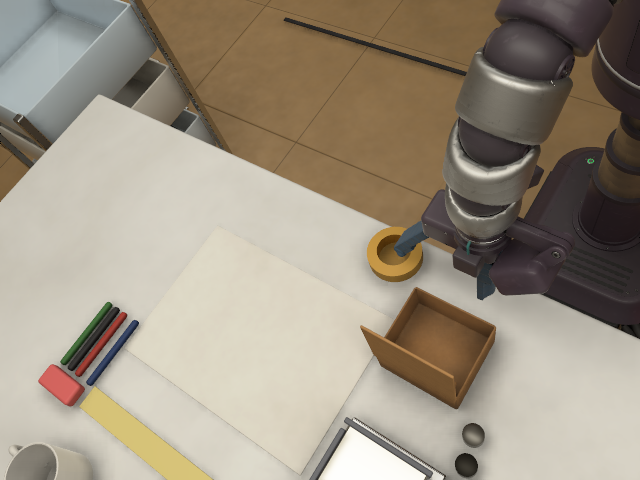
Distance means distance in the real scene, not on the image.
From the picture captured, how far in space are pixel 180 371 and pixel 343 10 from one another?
2.081 m

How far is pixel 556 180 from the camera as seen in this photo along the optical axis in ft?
5.805

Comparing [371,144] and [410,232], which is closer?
[410,232]

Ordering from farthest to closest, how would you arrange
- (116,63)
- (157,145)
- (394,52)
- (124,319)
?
(394,52)
(116,63)
(157,145)
(124,319)

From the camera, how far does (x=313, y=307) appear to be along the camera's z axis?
951 millimetres

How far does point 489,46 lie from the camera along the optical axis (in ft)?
1.670

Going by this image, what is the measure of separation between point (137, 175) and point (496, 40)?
857 mm

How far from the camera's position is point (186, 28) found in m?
2.778

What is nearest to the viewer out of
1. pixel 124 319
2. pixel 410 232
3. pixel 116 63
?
pixel 410 232

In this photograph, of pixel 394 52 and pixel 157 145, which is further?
pixel 394 52

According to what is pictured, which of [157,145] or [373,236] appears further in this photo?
[157,145]

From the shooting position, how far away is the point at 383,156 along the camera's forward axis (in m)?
2.170

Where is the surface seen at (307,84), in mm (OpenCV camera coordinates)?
(-52, -649, 2429)

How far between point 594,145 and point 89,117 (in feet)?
5.296

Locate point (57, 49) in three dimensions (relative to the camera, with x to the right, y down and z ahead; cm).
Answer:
(-80.7, -58.5, 178.8)

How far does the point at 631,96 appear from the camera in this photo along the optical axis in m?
1.061

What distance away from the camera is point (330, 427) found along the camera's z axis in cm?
85.7

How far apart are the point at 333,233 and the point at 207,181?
0.946 ft

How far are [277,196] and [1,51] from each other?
1251 mm

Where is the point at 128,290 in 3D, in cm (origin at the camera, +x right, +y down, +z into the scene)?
(-34.6, 9.1, 105.2)

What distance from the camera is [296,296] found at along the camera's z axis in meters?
0.967

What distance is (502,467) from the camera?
2.564ft

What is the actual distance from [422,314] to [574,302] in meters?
0.887
